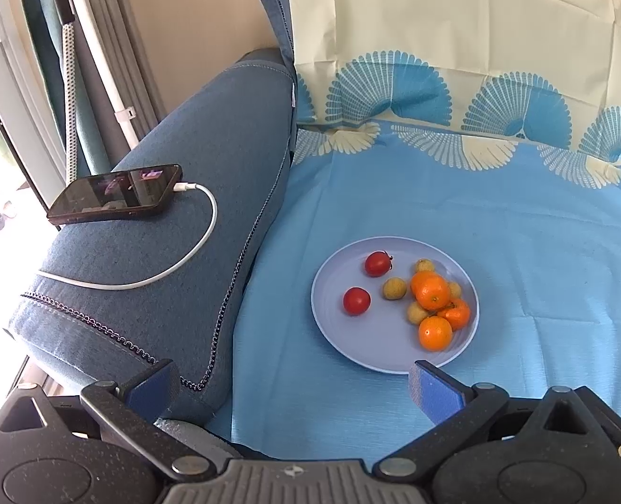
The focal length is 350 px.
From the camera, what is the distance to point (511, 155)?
0.606 m

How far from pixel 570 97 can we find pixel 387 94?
0.415m

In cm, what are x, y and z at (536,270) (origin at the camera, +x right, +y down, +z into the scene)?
(32.0, 2.1, 42.4)

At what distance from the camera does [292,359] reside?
0.361 metres

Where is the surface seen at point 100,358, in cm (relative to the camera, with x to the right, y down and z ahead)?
(-16.0, 7.9, 22.5)

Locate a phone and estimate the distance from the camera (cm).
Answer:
[116,194], 32.4 cm

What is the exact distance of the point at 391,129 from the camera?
67.4cm

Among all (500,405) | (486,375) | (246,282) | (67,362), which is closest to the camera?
(500,405)

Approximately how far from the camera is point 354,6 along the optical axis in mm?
557

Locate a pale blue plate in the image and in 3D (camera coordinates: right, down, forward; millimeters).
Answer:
[339, 331], at (32, 86, 377)

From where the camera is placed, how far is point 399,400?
32.3 cm

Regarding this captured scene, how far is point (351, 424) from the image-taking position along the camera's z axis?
31.0 cm

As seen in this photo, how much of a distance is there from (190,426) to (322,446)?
12.6 centimetres

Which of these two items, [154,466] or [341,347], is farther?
[341,347]

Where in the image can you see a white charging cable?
(211, 226)

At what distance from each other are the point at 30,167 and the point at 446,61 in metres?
1.094

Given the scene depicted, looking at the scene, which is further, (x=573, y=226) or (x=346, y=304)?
(x=573, y=226)

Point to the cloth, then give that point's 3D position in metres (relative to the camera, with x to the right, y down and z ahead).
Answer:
[519, 245], at (0.312, -0.015, 0.461)

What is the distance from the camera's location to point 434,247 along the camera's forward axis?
17.11 inches

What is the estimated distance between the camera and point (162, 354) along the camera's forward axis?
0.266m

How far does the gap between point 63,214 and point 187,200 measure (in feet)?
0.471
